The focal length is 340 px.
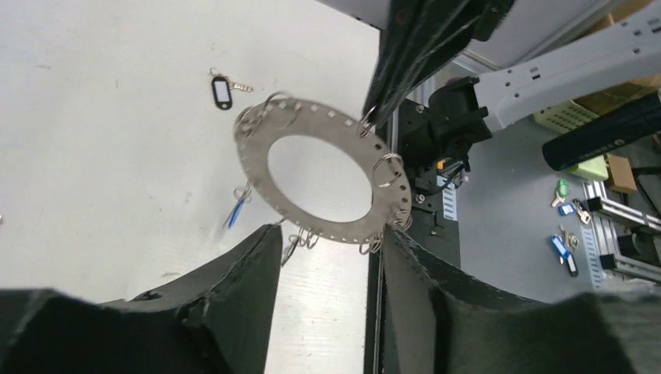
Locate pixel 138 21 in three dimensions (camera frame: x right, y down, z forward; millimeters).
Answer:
(-252, -216, 430)

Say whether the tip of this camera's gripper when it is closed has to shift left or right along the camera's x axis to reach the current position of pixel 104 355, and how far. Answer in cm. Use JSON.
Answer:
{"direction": "left", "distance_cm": 2.8}

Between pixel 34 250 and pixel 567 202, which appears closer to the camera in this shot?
pixel 34 250

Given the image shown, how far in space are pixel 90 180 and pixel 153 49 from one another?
0.188 metres

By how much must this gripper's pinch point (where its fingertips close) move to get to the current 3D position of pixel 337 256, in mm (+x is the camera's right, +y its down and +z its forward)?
(6, 67, 284)

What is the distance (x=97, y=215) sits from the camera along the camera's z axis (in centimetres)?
33.7

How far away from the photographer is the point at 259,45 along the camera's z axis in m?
0.497

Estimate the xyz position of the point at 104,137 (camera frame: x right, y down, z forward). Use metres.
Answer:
(-0.251, -0.057, 0.365)

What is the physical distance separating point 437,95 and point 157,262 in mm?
394

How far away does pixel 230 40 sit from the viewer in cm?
47.9

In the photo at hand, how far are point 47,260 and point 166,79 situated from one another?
238mm

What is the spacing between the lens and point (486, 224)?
0.572 metres

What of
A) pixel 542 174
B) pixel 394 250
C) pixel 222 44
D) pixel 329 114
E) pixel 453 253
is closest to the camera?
pixel 394 250

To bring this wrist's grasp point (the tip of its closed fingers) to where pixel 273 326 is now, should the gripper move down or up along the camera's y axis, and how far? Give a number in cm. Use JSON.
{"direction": "down", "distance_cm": 13.3}

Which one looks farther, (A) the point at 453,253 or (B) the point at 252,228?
(A) the point at 453,253

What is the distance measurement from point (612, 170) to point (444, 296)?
9.898ft

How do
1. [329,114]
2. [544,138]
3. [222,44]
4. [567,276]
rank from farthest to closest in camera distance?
[544,138]
[567,276]
[222,44]
[329,114]

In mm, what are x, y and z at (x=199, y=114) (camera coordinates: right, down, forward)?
(-168, -95, 421)

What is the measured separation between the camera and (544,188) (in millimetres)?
678

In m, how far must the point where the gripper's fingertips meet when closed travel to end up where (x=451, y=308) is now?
0.088

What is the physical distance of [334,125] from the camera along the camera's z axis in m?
0.204

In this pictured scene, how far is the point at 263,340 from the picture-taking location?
0.117m

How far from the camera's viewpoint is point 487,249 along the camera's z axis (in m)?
0.553

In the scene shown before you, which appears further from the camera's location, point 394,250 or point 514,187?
point 514,187

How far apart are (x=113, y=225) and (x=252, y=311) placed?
0.310 meters

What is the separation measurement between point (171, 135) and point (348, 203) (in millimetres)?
238

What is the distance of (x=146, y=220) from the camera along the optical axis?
0.355 meters
